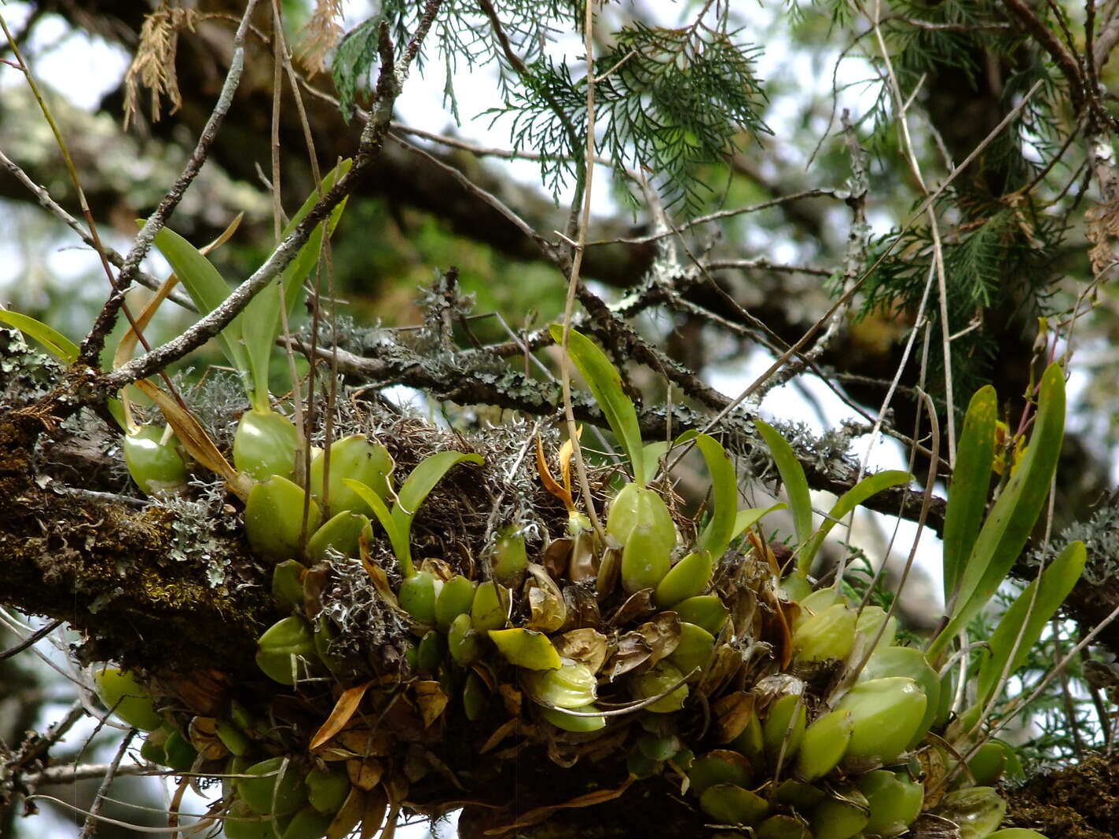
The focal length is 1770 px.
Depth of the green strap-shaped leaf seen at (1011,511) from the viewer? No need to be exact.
Approximately 76 cm
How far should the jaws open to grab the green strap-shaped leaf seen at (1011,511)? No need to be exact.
Approximately 2 cm
